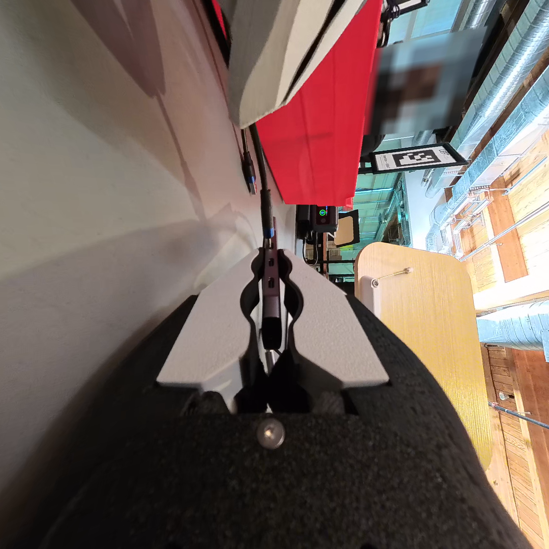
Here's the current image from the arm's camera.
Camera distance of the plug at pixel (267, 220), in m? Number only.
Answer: 0.129
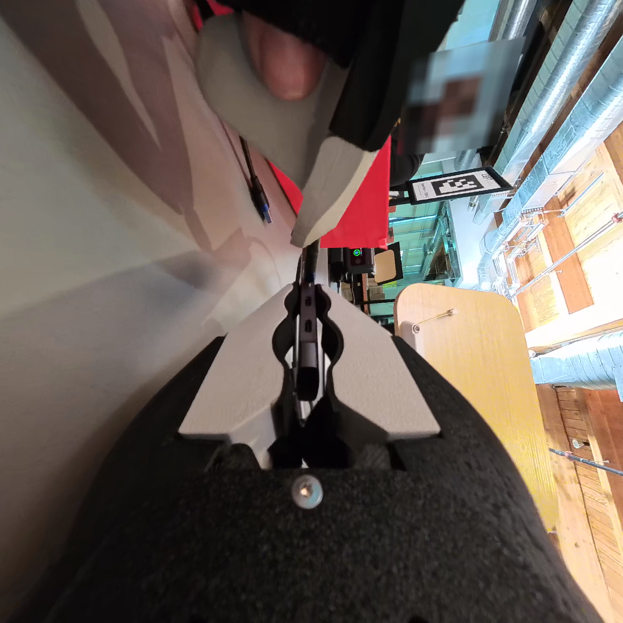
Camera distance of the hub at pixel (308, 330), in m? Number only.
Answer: 0.111
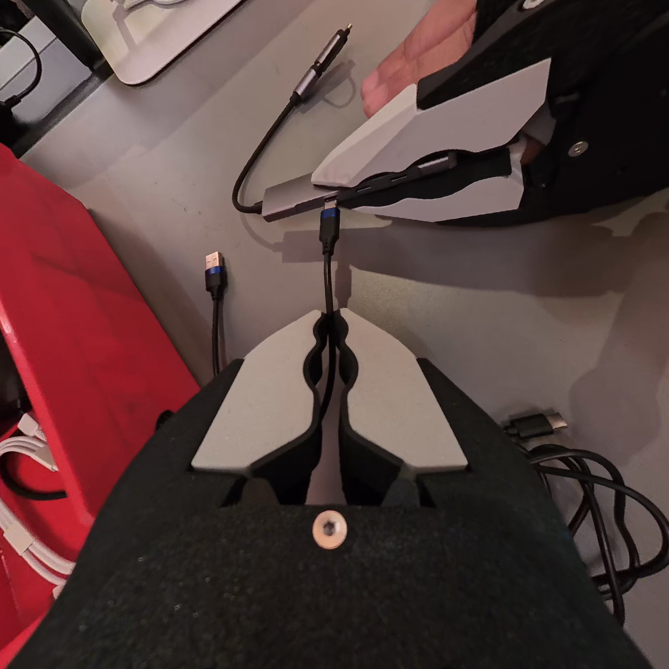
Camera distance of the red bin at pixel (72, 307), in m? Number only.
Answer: 0.134
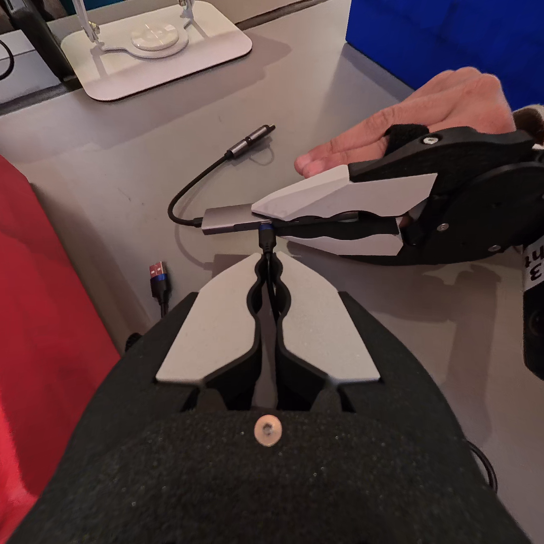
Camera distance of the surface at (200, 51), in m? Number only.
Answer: 0.307
